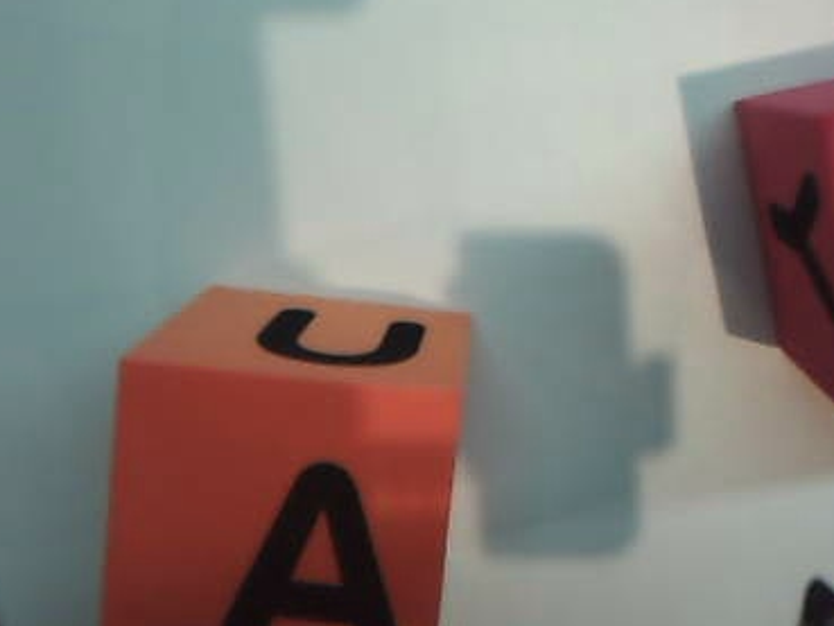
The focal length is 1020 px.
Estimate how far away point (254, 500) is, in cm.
15.4
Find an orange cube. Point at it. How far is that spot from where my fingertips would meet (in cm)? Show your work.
Where the fingertips would meet: pixel (389, 617), depth ~ 9.5 cm
Orange cube: pixel (285, 439), depth ~ 15.3 cm
Ahead = object depth - fingertip depth = 15.3 - 9.5 = 5.8 cm
Right of the fingertips ~ -2.1 cm
Down from the fingertips ~ -0.3 cm
Straight-line distance = sqrt(ahead**2 + right**2 + down**2) = sqrt(5.8**2 + (-2.1)**2 + (-0.3)**2) = 6.2 cm
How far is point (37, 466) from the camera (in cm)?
20.7
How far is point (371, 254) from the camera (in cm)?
20.1
